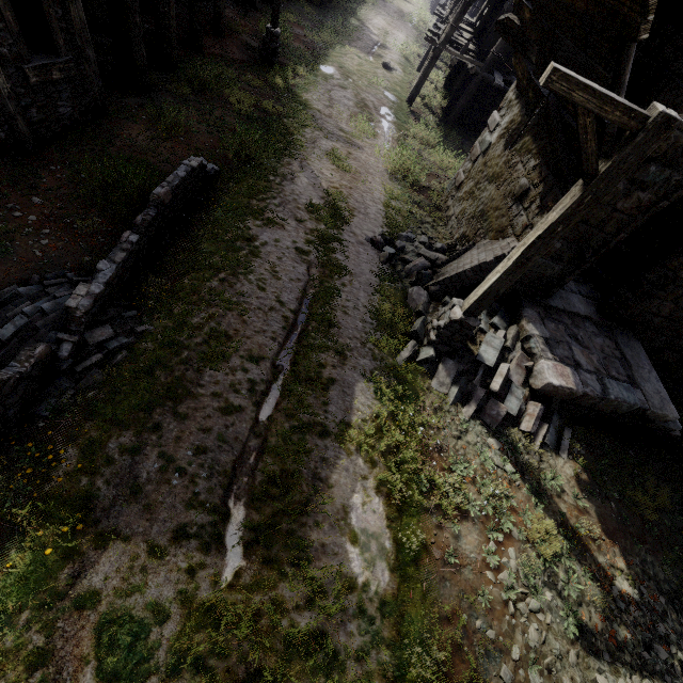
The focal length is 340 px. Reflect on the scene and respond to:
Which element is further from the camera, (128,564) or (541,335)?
(541,335)

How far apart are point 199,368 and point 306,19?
24.9m

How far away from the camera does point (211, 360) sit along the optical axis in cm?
520

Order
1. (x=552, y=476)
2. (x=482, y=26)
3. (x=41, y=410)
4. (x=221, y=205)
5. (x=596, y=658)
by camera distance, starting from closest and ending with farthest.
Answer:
(x=41, y=410)
(x=596, y=658)
(x=552, y=476)
(x=221, y=205)
(x=482, y=26)

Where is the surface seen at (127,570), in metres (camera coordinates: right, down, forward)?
(-2.17, 2.32, 3.46)

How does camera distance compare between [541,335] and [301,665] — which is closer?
[301,665]

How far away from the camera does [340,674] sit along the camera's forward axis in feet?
11.6

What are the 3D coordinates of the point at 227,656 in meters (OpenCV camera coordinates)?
(-1.11, 3.09, 3.35)

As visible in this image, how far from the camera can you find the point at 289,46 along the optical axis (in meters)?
16.9

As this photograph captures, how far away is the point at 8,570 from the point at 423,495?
15.9 ft

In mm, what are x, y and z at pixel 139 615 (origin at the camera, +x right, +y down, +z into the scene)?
(-1954, 2644, 3299)

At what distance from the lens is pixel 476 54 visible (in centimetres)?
1770

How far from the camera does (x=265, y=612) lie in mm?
3648

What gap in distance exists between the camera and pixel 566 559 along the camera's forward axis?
533cm

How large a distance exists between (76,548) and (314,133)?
12.6 meters

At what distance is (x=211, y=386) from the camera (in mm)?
4988

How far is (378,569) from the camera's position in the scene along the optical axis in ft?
14.1

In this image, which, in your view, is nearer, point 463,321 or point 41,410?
point 41,410

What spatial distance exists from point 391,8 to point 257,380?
125ft

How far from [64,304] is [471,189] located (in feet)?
34.2

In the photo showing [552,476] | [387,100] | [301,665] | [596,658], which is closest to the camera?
[301,665]

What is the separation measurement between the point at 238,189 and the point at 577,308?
28.6 feet

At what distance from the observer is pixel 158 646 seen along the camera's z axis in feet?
10.6
